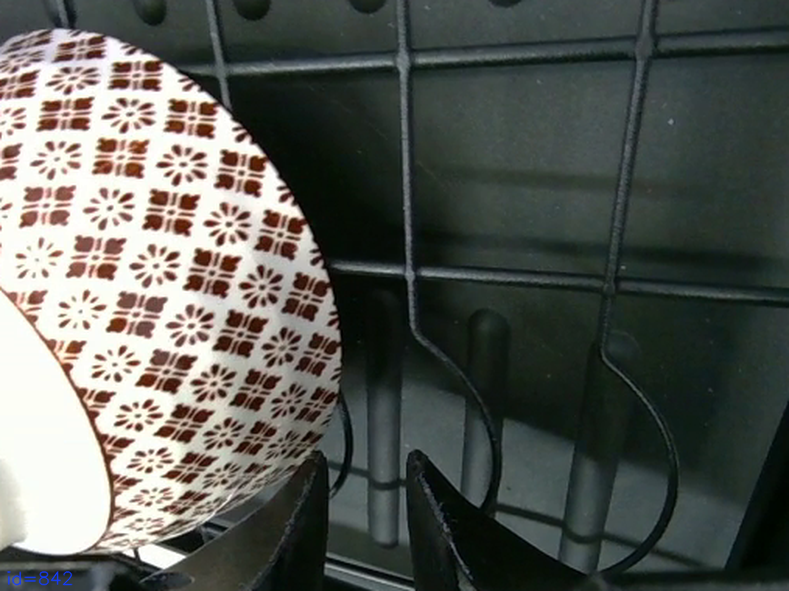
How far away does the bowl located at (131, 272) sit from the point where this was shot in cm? 9.6
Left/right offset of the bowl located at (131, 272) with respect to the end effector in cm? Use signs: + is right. -3.7
